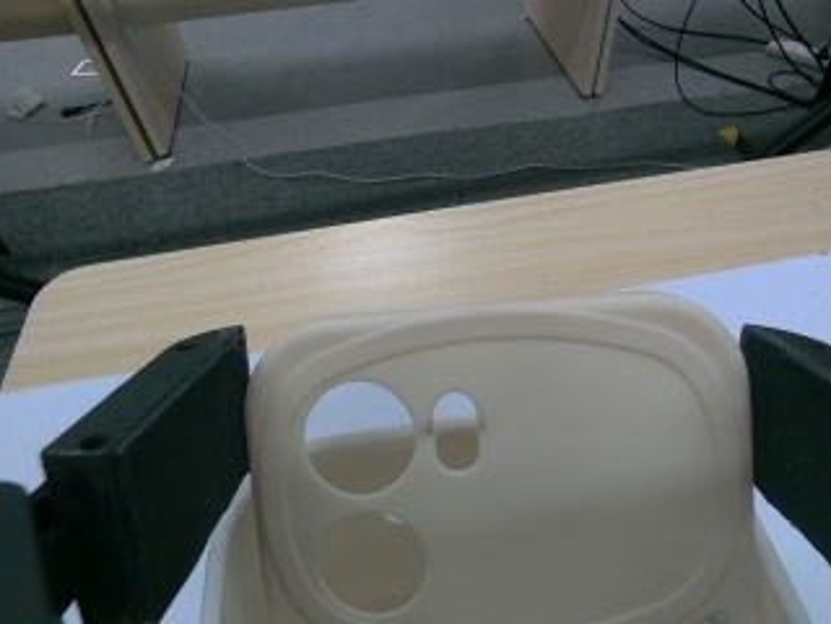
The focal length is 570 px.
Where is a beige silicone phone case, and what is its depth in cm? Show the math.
Position in the image: (499, 448)
Edges: (253, 458), (749, 458)
Apparent size = 749 - 253 = 496 px
Real size ~ 7.6 cm
Distance from the camera = focal length * real size / apparent size = 570 * 7.6 / 496 = 8.7 cm
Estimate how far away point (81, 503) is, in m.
0.060
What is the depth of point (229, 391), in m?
0.084
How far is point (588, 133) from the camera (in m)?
1.491
